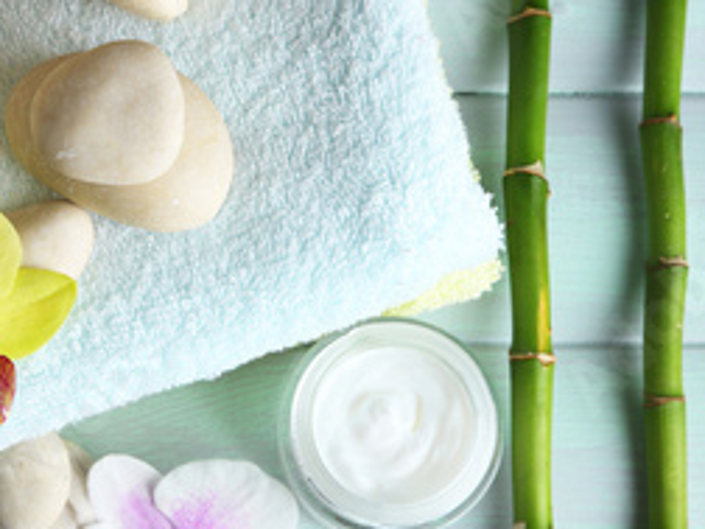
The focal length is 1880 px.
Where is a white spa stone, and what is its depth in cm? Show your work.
Pixel: (146, 144)
Edge pixels: (12, 93), (228, 191)
Size in pixels = sqrt((228 - 12)**2 + (191 - 93)**2) = 237 px
Physical size ~ 6.4 cm
Distance from the camera = focal length * physical size / size in pixels = 1880 * 6.4 / 237 = 50.8 cm
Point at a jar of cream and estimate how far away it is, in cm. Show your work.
Pixel: (390, 429)
Edge pixels: (281, 426), (499, 432)
Size in pixels = sqrt((499 - 281)**2 + (432 - 426)**2) = 218 px
Physical size ~ 6.6 cm
Distance from the camera = focal length * physical size / size in pixels = 1880 * 6.6 / 218 = 56.9 cm
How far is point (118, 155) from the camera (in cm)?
49.2
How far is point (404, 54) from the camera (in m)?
0.524
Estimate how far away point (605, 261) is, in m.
0.588
